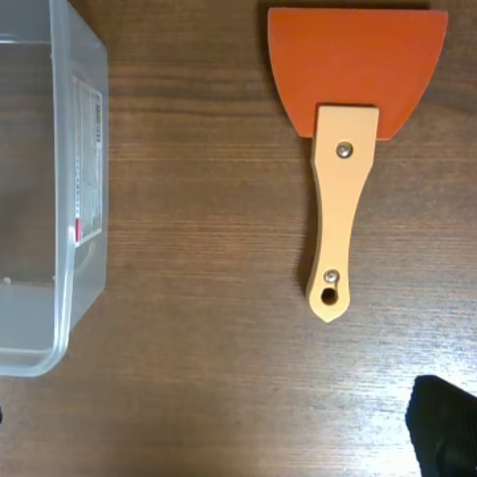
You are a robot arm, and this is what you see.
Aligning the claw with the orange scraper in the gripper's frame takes 9cm right and 6cm up.
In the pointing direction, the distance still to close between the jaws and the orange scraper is 19cm.
